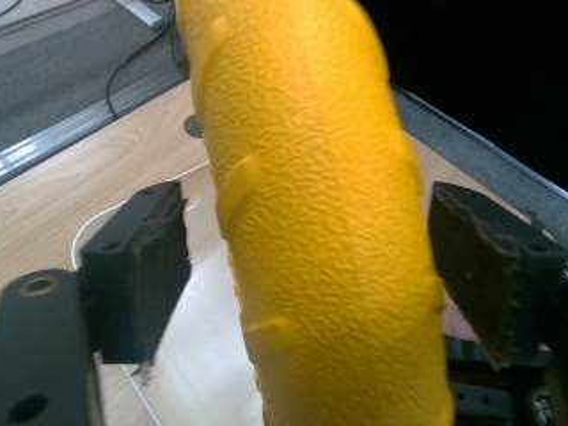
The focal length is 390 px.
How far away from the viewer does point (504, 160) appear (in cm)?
159.4

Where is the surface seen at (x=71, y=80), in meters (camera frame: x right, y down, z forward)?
(-0.785, -0.490, 1.414)

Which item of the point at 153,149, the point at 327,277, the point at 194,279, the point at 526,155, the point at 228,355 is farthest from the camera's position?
the point at 526,155

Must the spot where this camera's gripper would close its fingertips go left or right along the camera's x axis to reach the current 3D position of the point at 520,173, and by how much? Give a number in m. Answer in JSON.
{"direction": "right", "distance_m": 0.973}

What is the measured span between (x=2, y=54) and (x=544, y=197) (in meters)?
2.167

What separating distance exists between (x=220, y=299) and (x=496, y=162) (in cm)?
152.8

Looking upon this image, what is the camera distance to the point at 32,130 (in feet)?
4.171

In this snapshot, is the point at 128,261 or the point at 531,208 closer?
the point at 128,261

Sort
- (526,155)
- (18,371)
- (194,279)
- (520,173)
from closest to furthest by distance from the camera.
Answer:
1. (18,371)
2. (194,279)
3. (526,155)
4. (520,173)

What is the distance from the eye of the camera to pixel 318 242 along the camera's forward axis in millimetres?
76

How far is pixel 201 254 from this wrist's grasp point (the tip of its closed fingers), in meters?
0.378

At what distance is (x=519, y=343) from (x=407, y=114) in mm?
1753

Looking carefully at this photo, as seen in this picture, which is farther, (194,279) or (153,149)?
(153,149)

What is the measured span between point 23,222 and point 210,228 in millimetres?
217

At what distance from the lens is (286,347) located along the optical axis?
0.078 metres

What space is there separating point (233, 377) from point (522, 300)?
1.239 ft

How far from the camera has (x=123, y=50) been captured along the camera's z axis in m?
1.549

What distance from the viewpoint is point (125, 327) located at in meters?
0.076

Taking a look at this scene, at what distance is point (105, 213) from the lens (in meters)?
0.474

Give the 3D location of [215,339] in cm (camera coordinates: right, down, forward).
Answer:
(-7.5, 13.9, 42.1)

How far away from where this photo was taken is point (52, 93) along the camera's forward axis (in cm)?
136.8

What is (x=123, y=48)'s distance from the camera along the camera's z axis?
155.3cm

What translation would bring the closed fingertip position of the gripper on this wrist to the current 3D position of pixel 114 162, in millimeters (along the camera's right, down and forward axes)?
(-232, -63, 407)

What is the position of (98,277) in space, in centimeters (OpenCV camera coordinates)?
(-3.6, 1.2, 7.3)

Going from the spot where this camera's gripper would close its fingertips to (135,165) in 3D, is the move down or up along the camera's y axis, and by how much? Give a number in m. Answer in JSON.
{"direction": "up", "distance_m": 0.059}

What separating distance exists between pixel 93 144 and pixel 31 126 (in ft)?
3.200

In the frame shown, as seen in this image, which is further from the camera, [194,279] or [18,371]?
[194,279]
